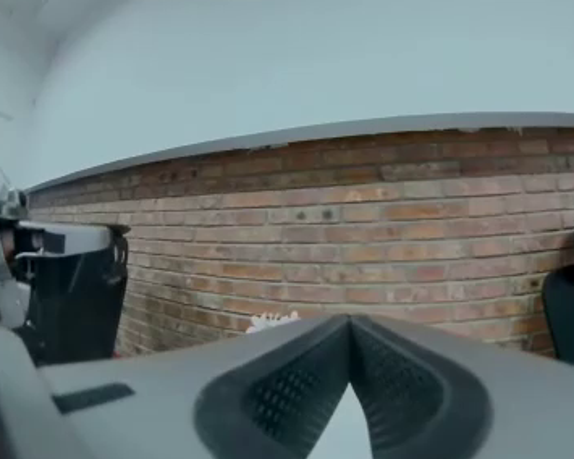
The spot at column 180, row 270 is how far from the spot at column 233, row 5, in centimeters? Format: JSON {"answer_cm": 107.2}
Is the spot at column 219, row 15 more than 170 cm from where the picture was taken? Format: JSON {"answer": false}
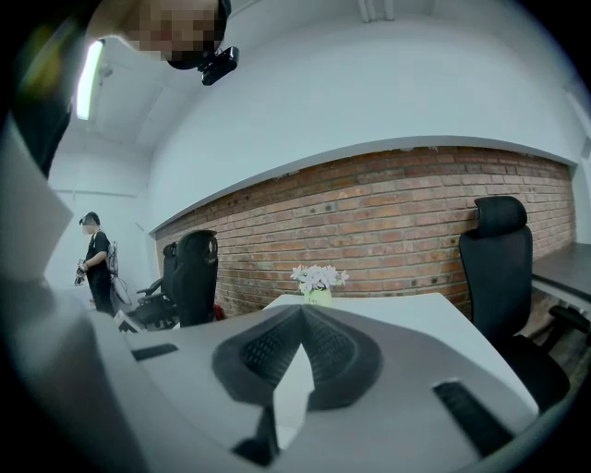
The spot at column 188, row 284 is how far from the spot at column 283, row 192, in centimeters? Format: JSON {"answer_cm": 70.7}
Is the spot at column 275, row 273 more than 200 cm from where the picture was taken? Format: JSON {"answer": false}
